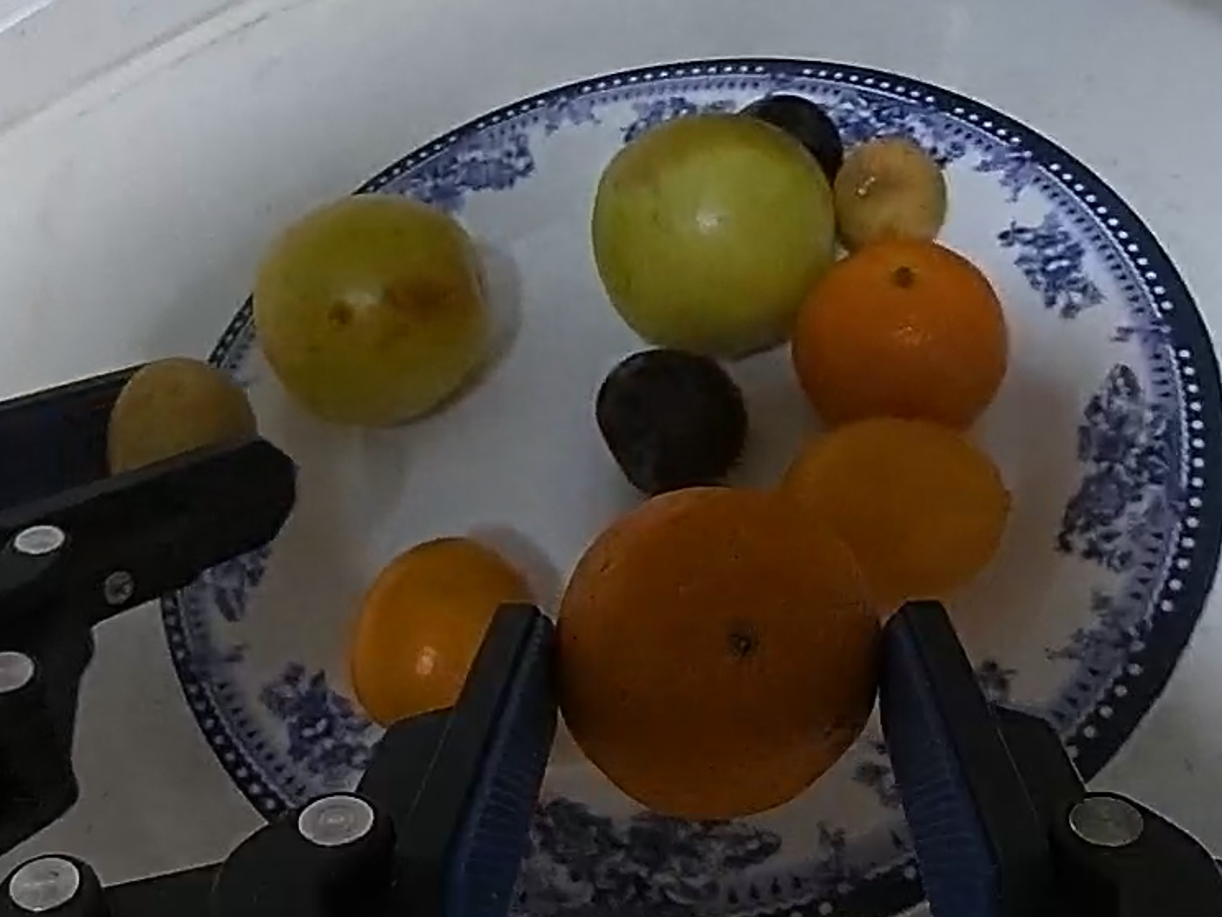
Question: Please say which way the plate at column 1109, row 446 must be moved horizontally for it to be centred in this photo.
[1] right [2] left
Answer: 2

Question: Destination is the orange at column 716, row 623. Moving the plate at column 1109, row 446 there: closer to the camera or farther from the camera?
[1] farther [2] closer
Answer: 2

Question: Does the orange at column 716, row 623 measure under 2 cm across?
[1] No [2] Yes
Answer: 1

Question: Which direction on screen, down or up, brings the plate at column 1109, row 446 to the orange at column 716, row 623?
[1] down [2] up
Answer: 1

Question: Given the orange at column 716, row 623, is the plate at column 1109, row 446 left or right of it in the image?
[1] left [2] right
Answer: 2

